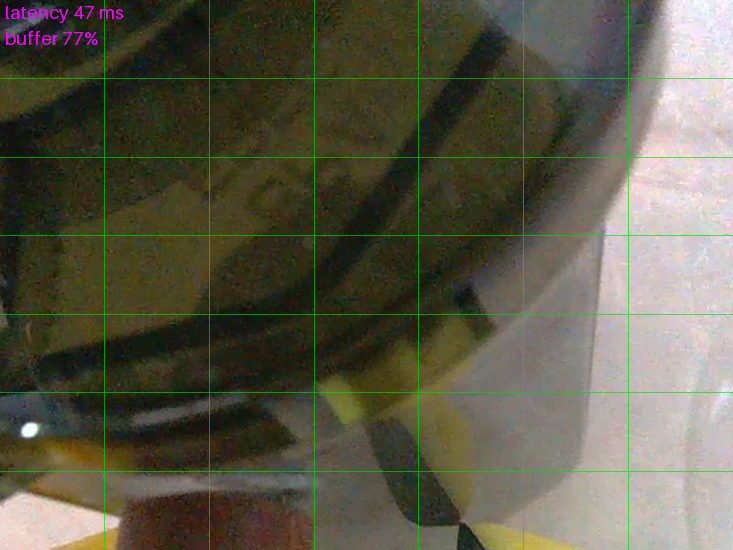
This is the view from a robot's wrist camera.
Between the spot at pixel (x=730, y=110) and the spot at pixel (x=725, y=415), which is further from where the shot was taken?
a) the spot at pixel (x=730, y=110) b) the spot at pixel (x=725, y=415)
a
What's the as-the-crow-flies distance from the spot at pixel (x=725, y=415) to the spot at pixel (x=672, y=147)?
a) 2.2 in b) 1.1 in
a
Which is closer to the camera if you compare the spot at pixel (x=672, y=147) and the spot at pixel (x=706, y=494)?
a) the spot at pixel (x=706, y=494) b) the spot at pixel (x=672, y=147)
a
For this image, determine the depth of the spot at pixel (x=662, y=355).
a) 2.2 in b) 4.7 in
b
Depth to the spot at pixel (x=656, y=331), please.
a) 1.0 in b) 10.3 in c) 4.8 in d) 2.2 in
c
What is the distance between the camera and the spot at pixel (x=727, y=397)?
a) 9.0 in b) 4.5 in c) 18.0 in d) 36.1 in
b
